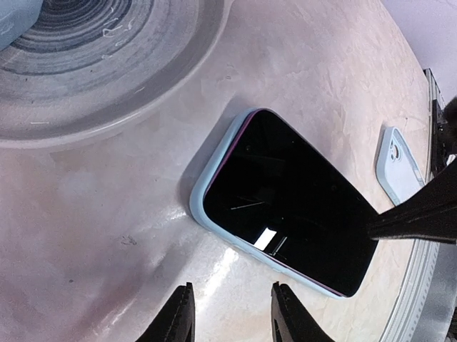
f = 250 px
Would a gripper starting at the right edge of the image have more or less risk of hitting the grey plate at pixel 107,71 than one at the left edge?
Answer: less
Were the grey plate at pixel 107,71 exchanged with an item placed at the very middle of the picture, in which direction, left or right, would the item be carried?
Answer: left
